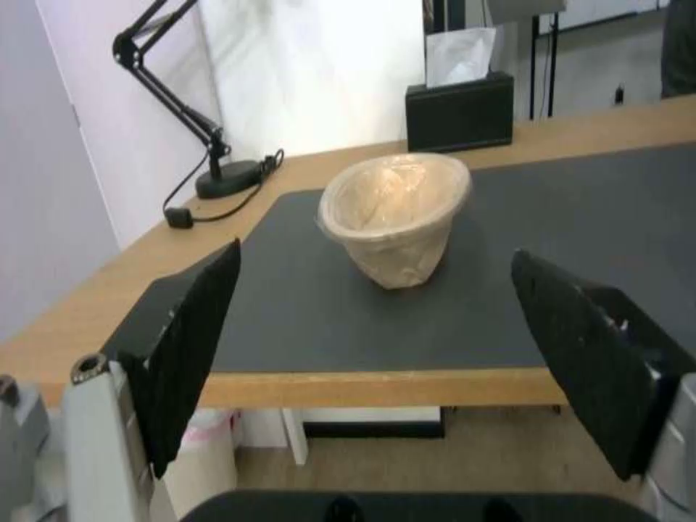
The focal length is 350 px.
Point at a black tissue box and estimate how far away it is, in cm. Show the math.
Position in the image: (457, 117)
Edge pixels: (406, 120), (512, 106)
Size in pixels = √((512 - 406)² + (120 - 106)²) = 107 px
Actual size ≈ 19.5 cm
Depth = focal length × actual size / size in pixels = 350 × 19.5 / 107 = 63.8 cm
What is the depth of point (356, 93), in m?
0.833
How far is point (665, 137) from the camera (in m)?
0.556
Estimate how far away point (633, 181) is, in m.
0.452
